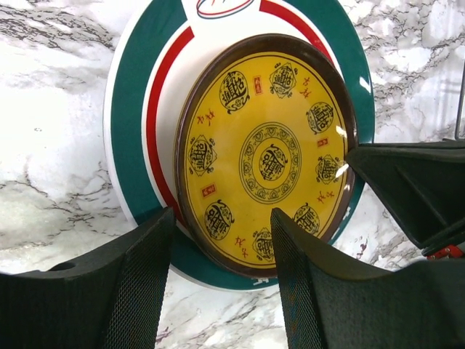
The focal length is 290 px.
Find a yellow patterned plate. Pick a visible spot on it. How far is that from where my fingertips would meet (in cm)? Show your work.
Where the fingertips would meet: pixel (222, 213), depth ≈ 14.9 cm
Yellow patterned plate: pixel (265, 136), depth ≈ 18.6 cm
Forward = object depth − fingertip depth = 18.6 − 14.9 = 3.7 cm
Right of the fingertips ≈ 2.7 cm
Down from the fingertips ≈ -4.6 cm
Distance = √(forward² + right² + down²) = √(3.7² + 2.7² + (-4.6)²) = 6.5 cm
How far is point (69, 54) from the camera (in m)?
0.172
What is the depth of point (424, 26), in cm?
30.6
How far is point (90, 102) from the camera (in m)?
0.180
